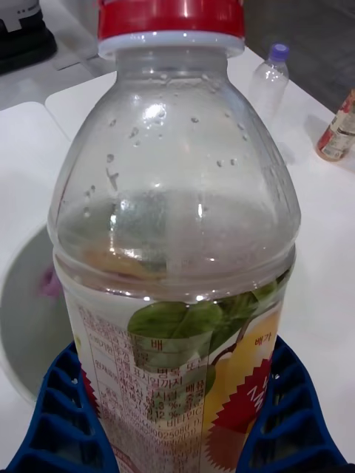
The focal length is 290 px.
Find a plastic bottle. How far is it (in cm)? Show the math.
Position in the image: (266, 89)
Edges: (252, 78), (284, 89)
Size in pixels = √((284 − 252)² + (89 − 78)²) = 34 px
True size ≈ 6.4 cm
Distance from the camera = focal length × true size ÷ size in pixels = 290 × 6.4 ÷ 34 = 54.6 cm
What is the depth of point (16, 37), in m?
1.791
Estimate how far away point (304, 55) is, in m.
2.135
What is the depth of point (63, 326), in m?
0.315
